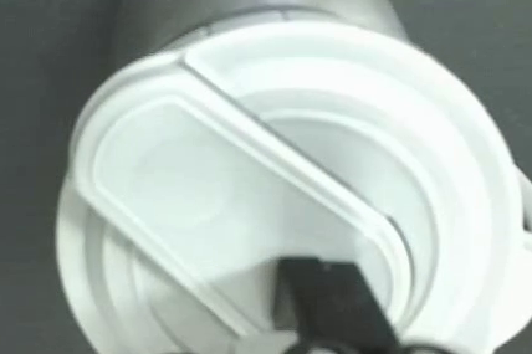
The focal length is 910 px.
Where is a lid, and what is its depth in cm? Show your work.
Position in the image: (285, 139)
Opposite edges: (62, 197), (520, 191)
Size in the image = sqrt((520 - 62)**2 + (197 - 191)**2) = 458 px
Real size ~ 8.7 cm
Depth = focal length * real size / size in the image = 910 * 8.7 / 458 = 17.3 cm
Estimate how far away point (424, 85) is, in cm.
16.4
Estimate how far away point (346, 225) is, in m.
0.167
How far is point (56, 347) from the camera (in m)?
0.463
